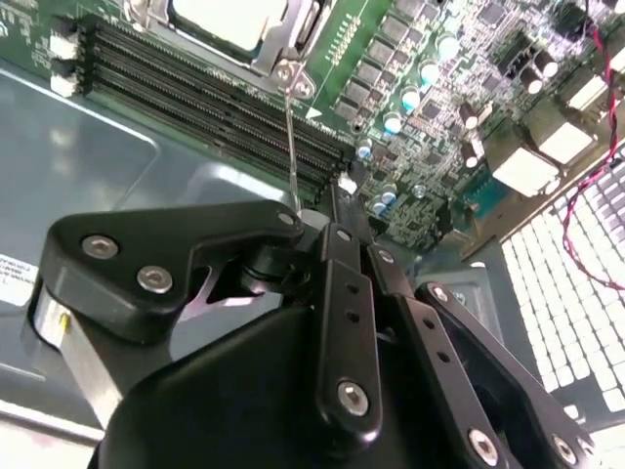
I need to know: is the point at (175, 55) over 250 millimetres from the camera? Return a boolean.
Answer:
false
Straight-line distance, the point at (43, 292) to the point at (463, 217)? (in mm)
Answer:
Approximately 200 millimetres.
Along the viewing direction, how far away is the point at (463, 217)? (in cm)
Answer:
It's 22 centimetres away.
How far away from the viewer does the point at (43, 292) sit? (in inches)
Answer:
It's about 3 inches away.
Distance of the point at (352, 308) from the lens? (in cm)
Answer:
9 centimetres or so.
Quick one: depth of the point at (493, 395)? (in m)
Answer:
Looks like 0.10 metres.
